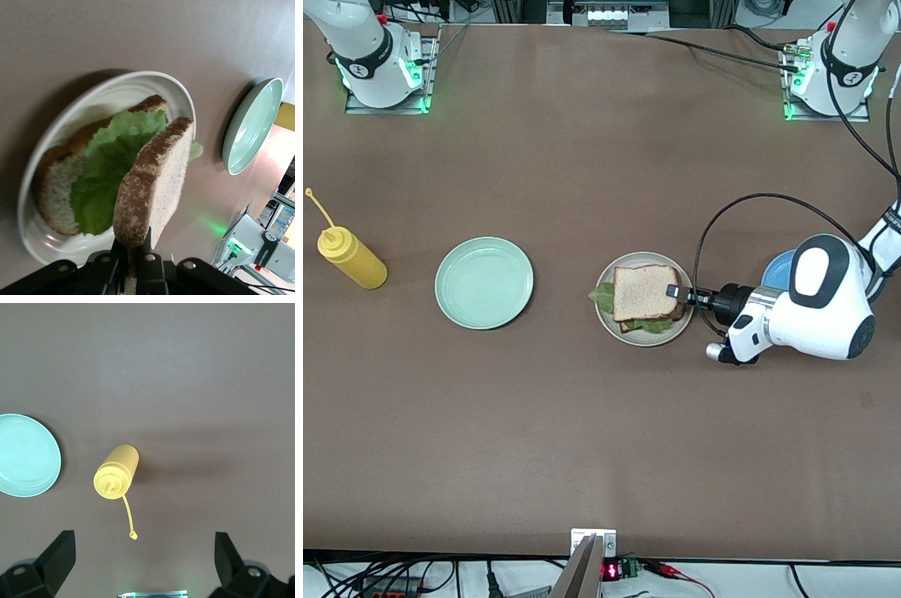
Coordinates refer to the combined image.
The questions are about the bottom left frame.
With respect to the gripper, is the squeeze bottle near (117, 470) located on the left or on the right? I'd say left.
By how much should the gripper move forward to bring its tips level with the squeeze bottle near (117, 470)? Round it. Roughly 24 cm.
